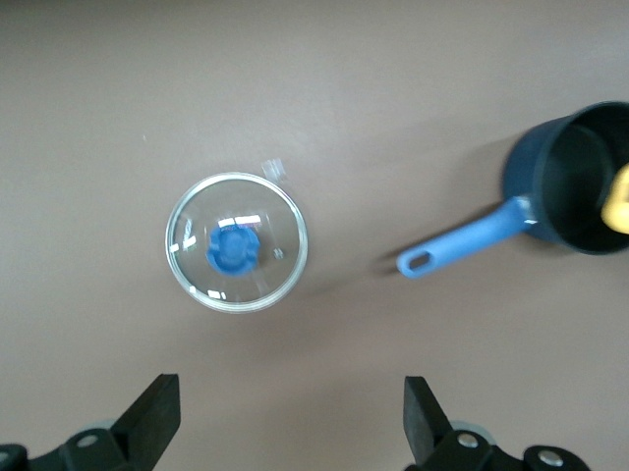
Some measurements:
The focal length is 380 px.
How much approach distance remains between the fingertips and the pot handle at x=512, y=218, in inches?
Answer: Roughly 10.1 in ahead of the tips.
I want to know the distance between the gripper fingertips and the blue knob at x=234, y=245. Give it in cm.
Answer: Estimated at 27.9 cm.
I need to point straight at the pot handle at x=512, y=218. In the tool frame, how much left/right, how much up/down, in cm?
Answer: The gripper should go 22.3 cm right and 6.3 cm up.
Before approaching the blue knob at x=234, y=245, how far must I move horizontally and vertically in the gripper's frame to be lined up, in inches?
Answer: Aligning the claw with the blue knob at x=234, y=245 in the end effector's frame takes 3.3 in left and 1.3 in up.
